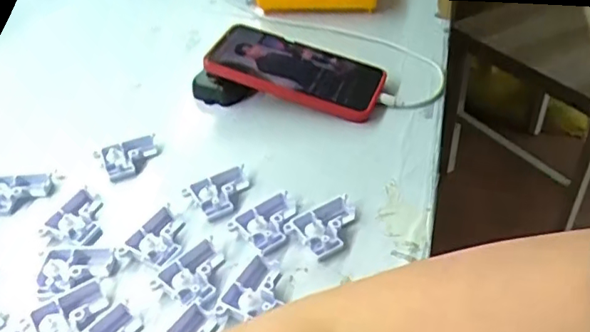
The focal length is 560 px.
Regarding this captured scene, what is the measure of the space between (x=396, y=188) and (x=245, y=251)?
0.409 ft

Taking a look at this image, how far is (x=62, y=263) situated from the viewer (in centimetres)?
37.5

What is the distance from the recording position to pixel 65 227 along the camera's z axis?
0.40m

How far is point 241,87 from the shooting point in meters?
0.52

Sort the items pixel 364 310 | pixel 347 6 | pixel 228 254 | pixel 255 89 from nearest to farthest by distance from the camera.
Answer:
pixel 364 310 → pixel 228 254 → pixel 255 89 → pixel 347 6

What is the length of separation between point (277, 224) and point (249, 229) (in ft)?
0.07

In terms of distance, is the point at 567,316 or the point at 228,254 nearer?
the point at 567,316

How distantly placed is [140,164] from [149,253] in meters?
0.11

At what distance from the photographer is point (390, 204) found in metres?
0.42

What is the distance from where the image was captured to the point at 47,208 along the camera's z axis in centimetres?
43.4

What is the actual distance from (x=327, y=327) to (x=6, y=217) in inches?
12.48

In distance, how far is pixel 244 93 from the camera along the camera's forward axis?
52.2 cm

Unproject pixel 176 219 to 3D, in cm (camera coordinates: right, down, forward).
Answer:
(-8.8, 4.0, 41.3)

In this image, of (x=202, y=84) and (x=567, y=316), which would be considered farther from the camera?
(x=202, y=84)

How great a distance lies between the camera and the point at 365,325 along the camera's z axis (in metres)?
0.20

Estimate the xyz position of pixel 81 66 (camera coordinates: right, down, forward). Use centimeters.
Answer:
(-26.1, -12.1, 68.4)

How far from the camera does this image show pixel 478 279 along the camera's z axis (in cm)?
20.2

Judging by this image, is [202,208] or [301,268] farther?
[202,208]

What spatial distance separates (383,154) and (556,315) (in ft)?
0.91

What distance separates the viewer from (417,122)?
0.48 meters

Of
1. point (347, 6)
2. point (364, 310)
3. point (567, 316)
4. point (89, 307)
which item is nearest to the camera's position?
point (567, 316)

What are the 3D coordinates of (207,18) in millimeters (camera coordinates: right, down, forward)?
(-101, -170, 645)

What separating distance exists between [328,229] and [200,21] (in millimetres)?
356
